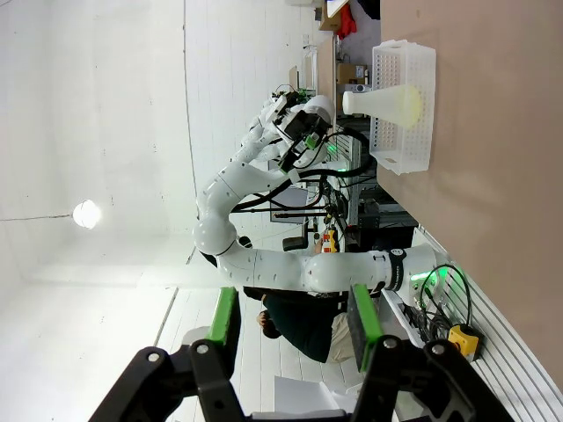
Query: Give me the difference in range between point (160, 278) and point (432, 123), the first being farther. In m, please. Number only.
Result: 3.09
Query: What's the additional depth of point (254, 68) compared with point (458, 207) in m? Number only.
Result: 3.54
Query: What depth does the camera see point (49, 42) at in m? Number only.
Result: 3.35
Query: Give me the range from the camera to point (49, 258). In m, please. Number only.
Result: 3.85
